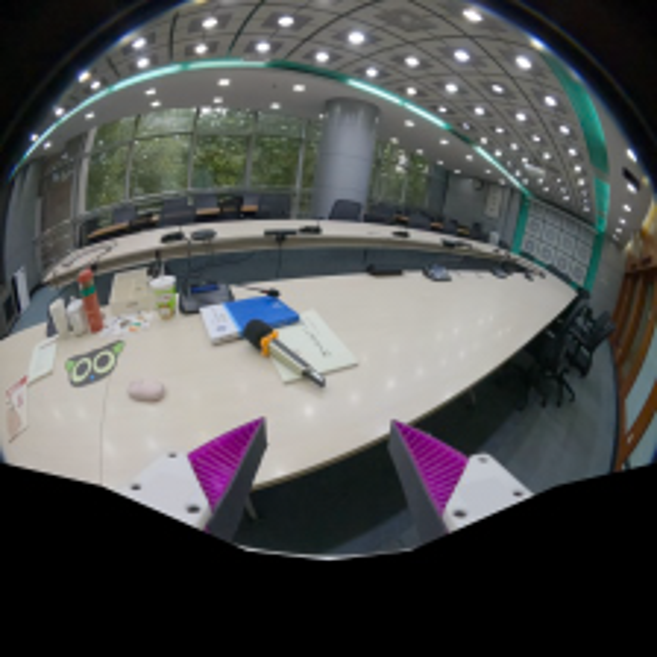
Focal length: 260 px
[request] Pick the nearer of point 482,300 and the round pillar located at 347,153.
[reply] Point 482,300.
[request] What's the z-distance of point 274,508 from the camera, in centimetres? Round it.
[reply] 93 centimetres.
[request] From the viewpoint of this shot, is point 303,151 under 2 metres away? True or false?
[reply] False.
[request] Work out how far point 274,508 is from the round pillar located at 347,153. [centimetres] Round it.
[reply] 454 centimetres.
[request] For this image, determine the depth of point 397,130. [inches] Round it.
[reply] 180 inches.
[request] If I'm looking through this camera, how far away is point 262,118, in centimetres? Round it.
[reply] 394 centimetres.
